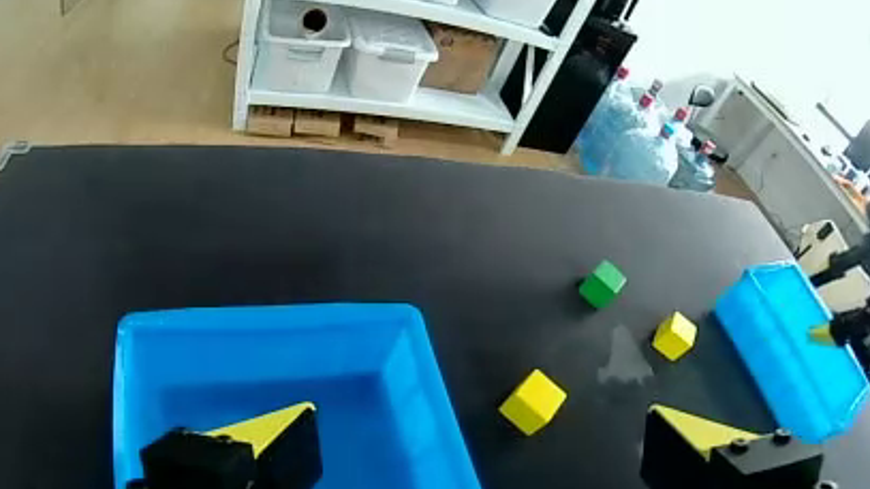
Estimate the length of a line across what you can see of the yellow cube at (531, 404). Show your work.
Actual span ≈ 3.9 cm
Edge pixels: (515, 423), (553, 382)
Span in the image = √((553 - 515)² + (423 - 382)²) = 56 px
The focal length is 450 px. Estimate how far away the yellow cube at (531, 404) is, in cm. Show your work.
Distance from the camera = focal length × actual span / span in the image = 450 × 3.9 / 56 = 31.3 cm
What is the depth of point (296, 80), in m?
1.338
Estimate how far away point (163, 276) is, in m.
0.264
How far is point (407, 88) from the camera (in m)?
1.498
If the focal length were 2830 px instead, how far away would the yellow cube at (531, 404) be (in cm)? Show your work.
Distance from the camera = focal length × actual span / span in the image = 2830 × 3.9 / 56 = 197.1 cm
